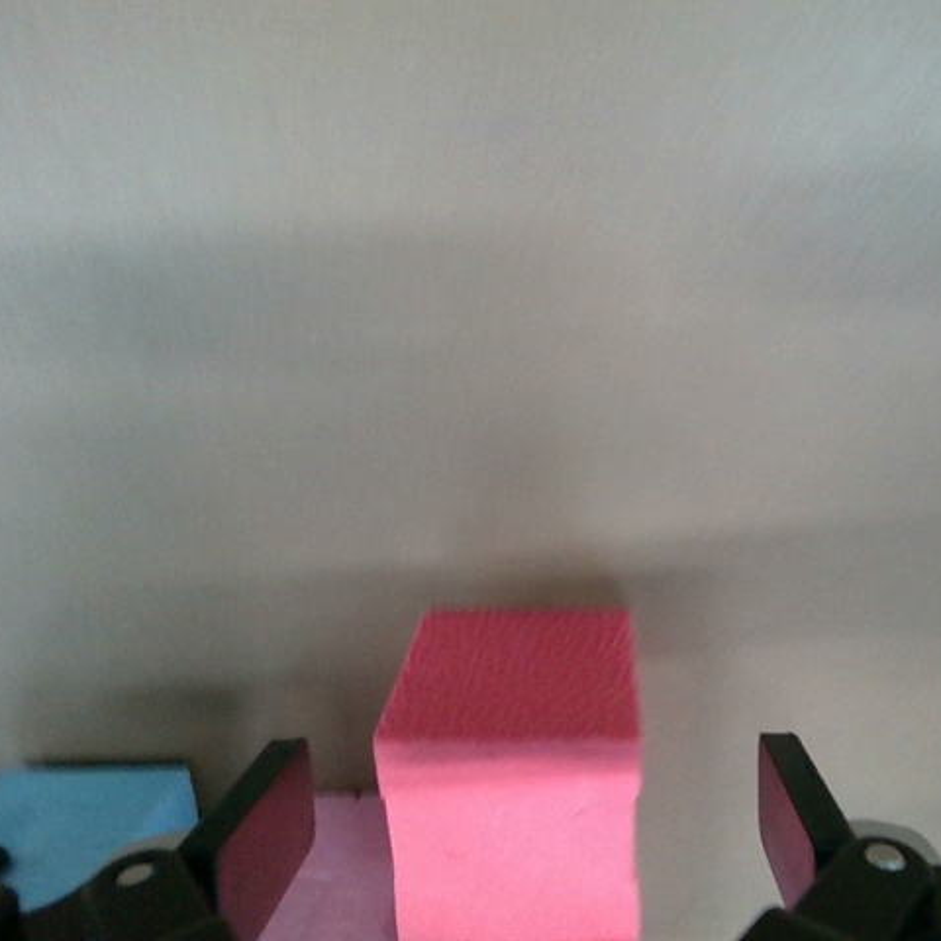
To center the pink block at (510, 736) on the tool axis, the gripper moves 5 mm to the left and 5 mm up.
